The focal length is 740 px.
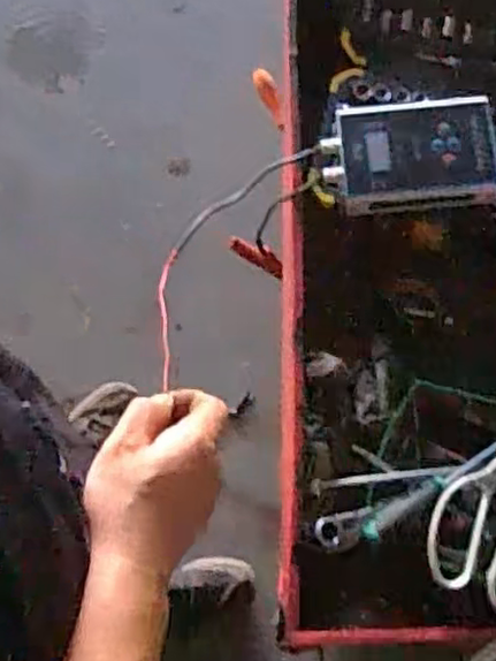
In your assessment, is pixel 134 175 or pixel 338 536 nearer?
pixel 338 536

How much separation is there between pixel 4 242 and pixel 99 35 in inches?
20.01

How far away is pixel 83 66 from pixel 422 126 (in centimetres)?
113.1

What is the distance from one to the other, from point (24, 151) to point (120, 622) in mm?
1323

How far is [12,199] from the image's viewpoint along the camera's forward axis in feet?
5.037

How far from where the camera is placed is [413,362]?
2.291 feet

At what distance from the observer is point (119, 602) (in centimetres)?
42.8

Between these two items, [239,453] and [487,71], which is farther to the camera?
[239,453]

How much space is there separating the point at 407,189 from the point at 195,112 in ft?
3.353

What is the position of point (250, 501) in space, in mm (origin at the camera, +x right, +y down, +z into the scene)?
(6, 297, 1353)

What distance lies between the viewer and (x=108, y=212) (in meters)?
1.521

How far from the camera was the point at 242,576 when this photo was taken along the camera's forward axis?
50.90 inches

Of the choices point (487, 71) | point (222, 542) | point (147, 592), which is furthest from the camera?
point (222, 542)

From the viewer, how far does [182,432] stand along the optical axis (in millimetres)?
480

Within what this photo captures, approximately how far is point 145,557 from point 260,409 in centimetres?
97.7

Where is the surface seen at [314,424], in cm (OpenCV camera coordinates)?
(6.0, 8.2, 66.9)

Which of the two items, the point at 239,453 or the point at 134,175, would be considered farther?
the point at 134,175

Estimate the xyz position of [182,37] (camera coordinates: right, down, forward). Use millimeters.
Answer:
(-148, -656, 1626)

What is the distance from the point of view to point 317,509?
66.8 cm

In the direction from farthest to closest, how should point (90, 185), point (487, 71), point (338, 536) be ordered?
point (90, 185) → point (487, 71) → point (338, 536)

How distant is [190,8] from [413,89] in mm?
1072

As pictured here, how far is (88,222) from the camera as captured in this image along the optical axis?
151.5 centimetres

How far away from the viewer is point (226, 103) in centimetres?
159.4
